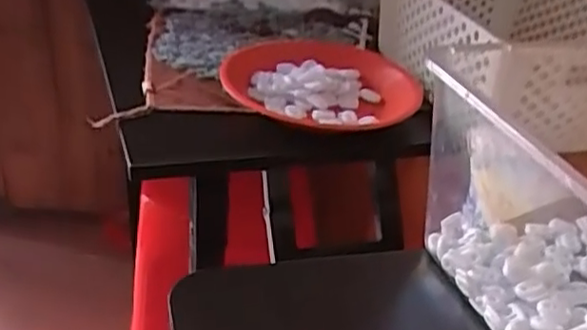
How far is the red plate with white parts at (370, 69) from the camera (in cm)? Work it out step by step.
Endpoints: (221, 84), (422, 86)
Real span ≈ 20.6 cm
Span in the image = √((422 - 221)² + (86 - 84)²) = 201 px
Focal length ≈ 660 px
Distance = focal length × real span / span in the image = 660 × 20.6 / 201 = 67.6 cm
